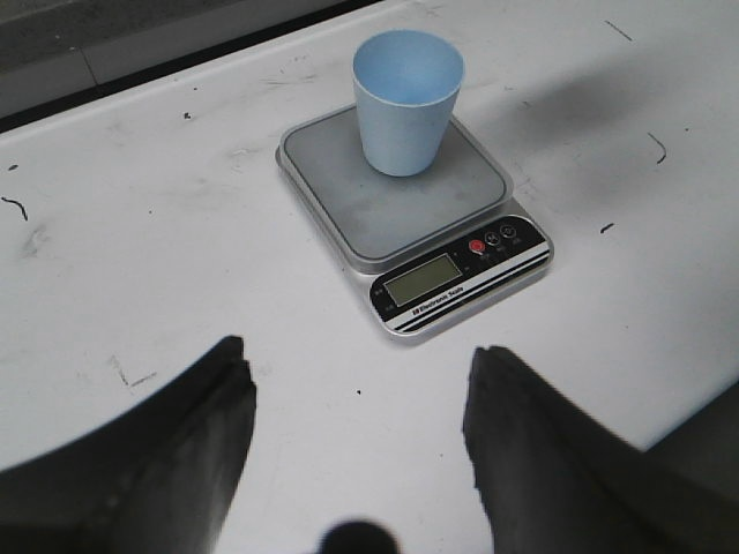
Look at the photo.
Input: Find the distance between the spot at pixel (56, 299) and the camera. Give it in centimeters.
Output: 41 cm
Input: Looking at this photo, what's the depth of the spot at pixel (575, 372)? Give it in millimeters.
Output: 388 mm
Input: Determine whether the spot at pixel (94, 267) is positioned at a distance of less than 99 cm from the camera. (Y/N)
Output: Y
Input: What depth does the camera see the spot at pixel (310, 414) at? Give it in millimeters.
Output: 367 mm
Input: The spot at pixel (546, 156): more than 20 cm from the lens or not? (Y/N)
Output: Y
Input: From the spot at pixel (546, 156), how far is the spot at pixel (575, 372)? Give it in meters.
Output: 0.20 m
